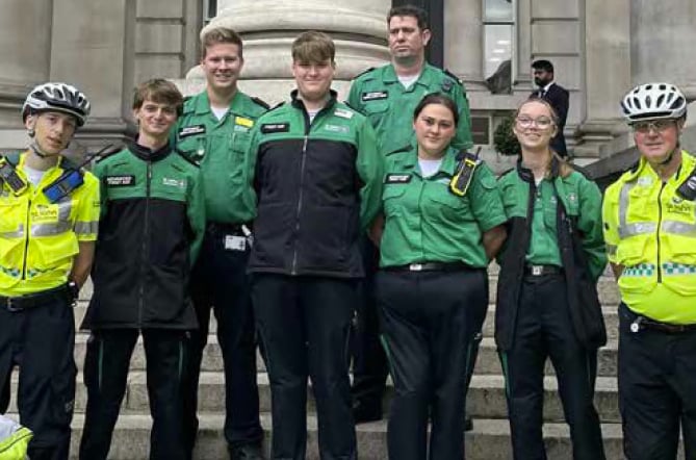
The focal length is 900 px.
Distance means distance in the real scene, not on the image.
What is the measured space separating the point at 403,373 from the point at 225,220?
1.38 metres

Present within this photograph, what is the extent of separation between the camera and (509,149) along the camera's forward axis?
12672 mm

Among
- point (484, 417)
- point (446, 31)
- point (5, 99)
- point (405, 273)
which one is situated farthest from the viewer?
point (446, 31)

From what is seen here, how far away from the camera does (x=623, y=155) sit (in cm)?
966

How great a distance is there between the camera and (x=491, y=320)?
21.2 feet

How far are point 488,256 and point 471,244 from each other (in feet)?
0.70

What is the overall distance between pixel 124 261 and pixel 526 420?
219 cm

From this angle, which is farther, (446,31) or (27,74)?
(446,31)

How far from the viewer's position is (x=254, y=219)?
4.79 meters

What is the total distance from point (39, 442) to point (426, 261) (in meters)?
2.01

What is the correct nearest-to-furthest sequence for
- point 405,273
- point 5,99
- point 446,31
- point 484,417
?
point 405,273, point 484,417, point 5,99, point 446,31

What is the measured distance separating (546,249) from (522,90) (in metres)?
11.5

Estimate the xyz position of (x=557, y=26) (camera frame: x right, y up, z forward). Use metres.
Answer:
(3.83, 3.72, 16.52)

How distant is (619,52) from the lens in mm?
15211

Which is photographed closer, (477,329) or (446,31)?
(477,329)

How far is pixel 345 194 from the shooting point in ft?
14.6

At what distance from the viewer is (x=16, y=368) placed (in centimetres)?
534

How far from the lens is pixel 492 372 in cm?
602

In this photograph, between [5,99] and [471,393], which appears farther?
[5,99]

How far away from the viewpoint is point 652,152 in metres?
4.25

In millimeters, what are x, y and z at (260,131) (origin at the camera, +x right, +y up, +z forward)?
(-446, 501, 4602)

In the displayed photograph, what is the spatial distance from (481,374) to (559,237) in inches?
65.8

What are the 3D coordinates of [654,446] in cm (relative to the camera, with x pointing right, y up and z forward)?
(140, -99, 411)
